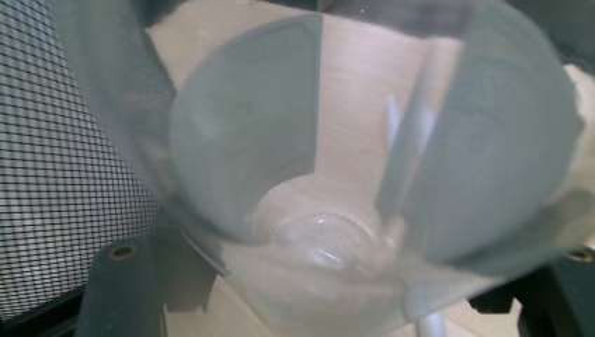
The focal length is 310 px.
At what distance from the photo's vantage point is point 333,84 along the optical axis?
0.941 feet

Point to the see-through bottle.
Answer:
[365,174]
